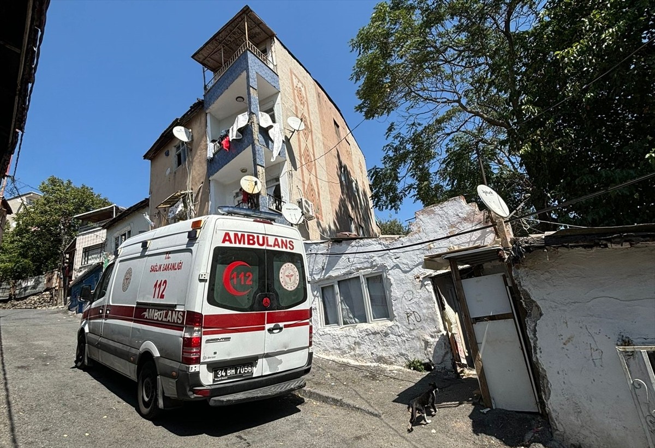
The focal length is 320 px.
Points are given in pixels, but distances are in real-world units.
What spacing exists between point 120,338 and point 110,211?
25.0 meters

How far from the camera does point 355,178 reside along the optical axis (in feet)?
65.6

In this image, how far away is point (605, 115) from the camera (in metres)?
7.66

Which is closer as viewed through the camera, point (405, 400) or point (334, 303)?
point (405, 400)

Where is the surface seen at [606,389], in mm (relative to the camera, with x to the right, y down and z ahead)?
(3084, 1830, 3531)

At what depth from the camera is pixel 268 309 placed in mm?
4848

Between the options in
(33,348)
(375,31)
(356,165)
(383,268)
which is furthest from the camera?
(356,165)

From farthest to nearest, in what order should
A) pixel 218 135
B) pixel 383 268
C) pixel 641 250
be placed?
1. pixel 218 135
2. pixel 383 268
3. pixel 641 250

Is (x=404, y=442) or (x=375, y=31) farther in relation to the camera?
(x=375, y=31)

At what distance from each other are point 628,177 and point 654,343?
4759 mm

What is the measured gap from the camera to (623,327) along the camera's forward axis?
3510 millimetres

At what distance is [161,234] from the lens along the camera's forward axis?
5.48 meters

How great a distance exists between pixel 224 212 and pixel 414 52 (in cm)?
1030

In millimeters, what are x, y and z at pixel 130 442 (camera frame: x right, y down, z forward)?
(-2488, 2763, 4031)

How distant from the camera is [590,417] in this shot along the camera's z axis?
11.8 feet

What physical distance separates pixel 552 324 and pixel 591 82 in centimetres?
528

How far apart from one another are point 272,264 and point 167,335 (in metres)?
1.76

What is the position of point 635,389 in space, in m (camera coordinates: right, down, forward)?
(3.15, 1.69, 3.27)

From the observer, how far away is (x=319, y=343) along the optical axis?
28.9 ft

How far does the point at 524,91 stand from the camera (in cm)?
807

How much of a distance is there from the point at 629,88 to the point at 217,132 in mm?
13935

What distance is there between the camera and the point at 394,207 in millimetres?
13727
